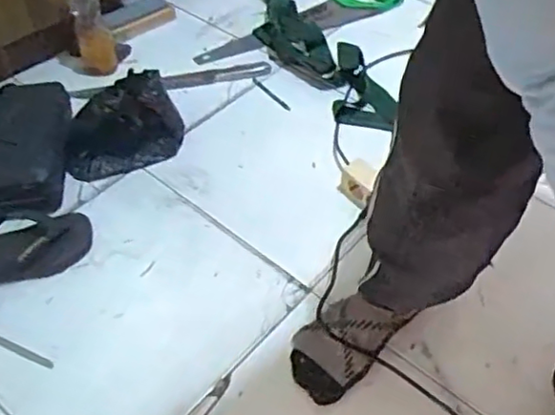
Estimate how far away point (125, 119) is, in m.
1.046
